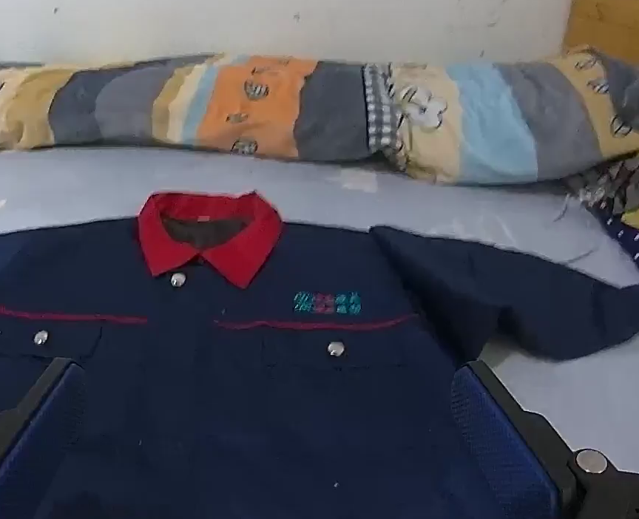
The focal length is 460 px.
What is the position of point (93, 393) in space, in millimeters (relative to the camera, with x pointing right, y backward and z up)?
(-181, -326, -113)

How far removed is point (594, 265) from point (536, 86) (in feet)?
1.205

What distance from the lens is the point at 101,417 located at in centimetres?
30.8

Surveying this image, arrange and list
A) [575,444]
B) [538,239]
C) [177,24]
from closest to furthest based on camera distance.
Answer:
[575,444] < [538,239] < [177,24]

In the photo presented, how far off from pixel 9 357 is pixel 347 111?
0.594 metres

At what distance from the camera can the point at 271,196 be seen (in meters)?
0.661

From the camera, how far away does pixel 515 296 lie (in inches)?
17.74

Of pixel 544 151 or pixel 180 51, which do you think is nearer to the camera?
pixel 544 151

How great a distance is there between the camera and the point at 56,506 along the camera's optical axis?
0.753 ft

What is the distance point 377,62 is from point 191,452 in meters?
1.189

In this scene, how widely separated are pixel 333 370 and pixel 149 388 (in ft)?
0.503

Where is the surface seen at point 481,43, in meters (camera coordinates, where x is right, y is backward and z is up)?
(0.503, -1.184, 0.632)

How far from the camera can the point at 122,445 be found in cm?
28.8

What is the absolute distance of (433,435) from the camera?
12.26 inches

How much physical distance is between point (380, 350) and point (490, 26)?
3.849 ft

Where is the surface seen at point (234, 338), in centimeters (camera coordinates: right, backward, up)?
(-7.6, -39.8, -7.2)

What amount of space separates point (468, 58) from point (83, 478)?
4.464 ft

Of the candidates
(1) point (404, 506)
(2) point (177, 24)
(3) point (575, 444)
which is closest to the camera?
(1) point (404, 506)

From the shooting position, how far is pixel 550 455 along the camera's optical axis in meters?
0.074

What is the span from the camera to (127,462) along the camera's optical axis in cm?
27.4

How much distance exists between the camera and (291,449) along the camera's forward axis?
30.1cm

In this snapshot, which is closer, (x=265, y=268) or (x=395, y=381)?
(x=395, y=381)

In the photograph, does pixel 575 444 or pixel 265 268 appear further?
pixel 265 268
